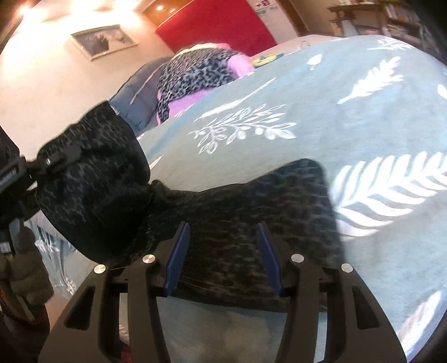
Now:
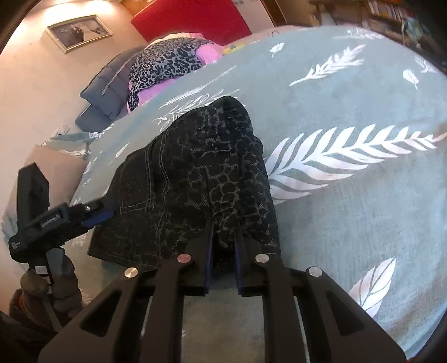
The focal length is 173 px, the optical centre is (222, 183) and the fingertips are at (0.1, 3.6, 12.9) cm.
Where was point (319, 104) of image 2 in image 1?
[372, 126]
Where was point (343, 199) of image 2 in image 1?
[405, 237]
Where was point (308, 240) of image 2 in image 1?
[375, 279]
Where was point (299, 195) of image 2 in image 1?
[366, 232]
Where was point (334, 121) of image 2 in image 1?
[389, 147]
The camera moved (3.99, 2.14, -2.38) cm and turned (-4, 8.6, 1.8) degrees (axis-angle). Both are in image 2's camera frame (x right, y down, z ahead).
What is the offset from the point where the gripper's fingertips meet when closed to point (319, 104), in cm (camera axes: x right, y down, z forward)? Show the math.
Match in image 1: (372, 126)
Lens distortion: too large to triangulate
Depth by eye ≈ 21.9 cm
Right of the camera ≈ 15.2 cm
Down from the camera ≈ -12.4 cm
Offset = (right, down, depth) − fingertips = (15.2, -12.4, 21.9) − (0.1, 3.6, 12.9) = (15.1, -16.0, 9.0) cm
Between the fingers? no
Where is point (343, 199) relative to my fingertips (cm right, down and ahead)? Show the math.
Match in image 1: (405, 237)
Lens distortion: too large to triangulate
Depth by eye ≈ 12.8 cm
Right of the camera ≈ 10.9 cm
Down from the camera ≈ 1.4 cm
Offset = (right, down, depth) − fingertips = (10.9, 1.4, 12.8) − (0.1, 3.6, 12.9) = (10.8, -2.2, -0.1) cm
Between the fingers? no
